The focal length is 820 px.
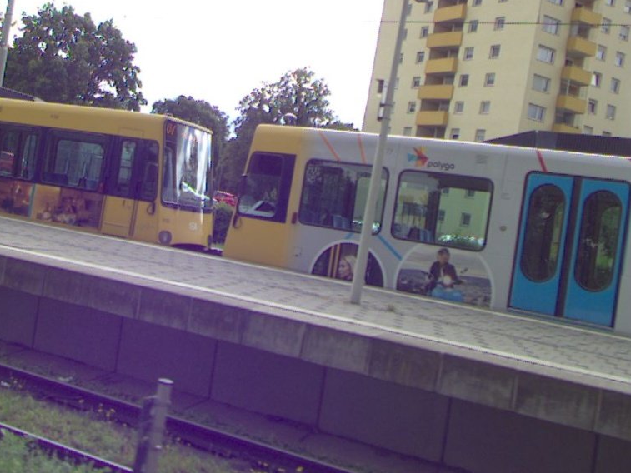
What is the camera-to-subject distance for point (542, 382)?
6920mm

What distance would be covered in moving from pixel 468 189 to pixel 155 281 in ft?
28.1

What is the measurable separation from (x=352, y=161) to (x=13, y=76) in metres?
60.7

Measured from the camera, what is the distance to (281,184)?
582 inches

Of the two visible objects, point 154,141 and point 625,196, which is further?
point 154,141

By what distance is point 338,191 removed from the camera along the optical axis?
1704cm

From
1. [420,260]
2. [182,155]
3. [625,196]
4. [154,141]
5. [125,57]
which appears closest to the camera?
[625,196]

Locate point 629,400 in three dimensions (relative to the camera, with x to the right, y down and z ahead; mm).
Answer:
(2295, 1170, 6695)

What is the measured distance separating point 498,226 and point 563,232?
0.94 meters

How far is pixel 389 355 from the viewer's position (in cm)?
731

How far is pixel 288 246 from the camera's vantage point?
1467 cm

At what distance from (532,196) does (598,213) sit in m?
2.46

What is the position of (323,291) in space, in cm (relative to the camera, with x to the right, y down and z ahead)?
(8, 72, 1147)

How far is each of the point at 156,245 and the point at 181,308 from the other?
7693mm

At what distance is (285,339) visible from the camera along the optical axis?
766 cm

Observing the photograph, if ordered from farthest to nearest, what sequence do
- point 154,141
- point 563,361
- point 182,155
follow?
point 182,155 > point 154,141 > point 563,361

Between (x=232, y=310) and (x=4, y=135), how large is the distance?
14.6 metres

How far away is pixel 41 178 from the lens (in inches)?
656

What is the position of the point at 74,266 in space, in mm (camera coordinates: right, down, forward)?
(-2707, 332, 8993)

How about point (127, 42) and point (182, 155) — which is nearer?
point (182, 155)

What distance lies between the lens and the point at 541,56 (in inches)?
3267

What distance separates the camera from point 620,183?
501 inches

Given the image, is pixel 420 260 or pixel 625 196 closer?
pixel 625 196
